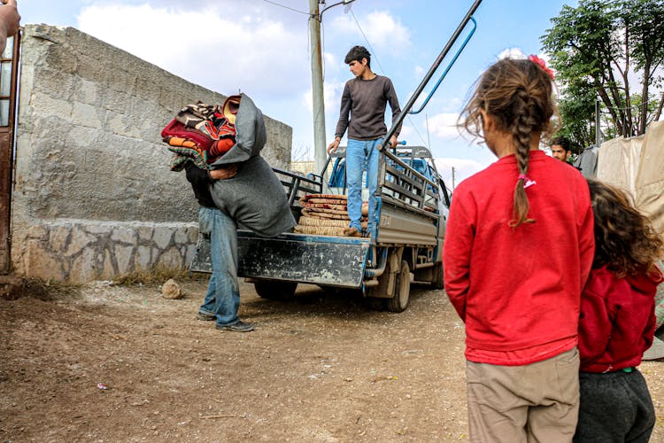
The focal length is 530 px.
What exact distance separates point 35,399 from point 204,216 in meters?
2.25

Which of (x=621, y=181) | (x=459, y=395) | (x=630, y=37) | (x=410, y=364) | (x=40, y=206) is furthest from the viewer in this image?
(x=630, y=37)

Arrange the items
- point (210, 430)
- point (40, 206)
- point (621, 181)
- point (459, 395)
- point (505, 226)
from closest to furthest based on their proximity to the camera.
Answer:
point (505, 226) < point (210, 430) < point (459, 395) < point (40, 206) < point (621, 181)

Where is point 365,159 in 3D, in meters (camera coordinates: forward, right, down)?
(5.65, 0.36, -0.67)

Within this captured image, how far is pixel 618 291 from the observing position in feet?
5.08

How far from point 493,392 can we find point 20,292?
470cm

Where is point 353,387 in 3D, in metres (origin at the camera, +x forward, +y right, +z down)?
(3.50, 0.14, 1.10)

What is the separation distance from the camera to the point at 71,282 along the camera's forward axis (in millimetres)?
5547

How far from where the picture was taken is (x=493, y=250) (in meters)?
1.52

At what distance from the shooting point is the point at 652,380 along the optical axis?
3.71 metres

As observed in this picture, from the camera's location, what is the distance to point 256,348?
14.1ft

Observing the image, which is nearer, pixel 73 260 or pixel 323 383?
pixel 323 383

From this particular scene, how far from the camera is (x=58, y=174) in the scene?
557cm

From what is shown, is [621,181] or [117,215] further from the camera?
[621,181]

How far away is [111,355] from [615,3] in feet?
73.6

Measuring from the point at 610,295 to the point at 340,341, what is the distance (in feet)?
11.2

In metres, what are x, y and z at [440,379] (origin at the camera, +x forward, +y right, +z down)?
(3.73, 0.77, 1.12)

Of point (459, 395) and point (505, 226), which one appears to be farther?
point (459, 395)

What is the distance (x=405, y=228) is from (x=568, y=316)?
452 centimetres

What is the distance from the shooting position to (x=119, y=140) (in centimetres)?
638

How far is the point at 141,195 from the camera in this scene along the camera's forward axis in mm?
6707

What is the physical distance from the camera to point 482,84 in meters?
1.62

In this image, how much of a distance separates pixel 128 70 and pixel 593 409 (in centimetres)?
644
